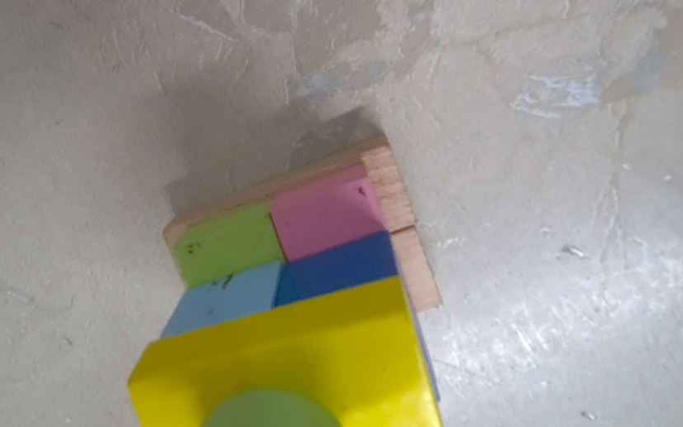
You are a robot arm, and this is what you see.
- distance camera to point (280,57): 170 millimetres
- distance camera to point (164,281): 192 millimetres
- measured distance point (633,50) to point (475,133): 50 millimetres
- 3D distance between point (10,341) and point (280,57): 140 millimetres
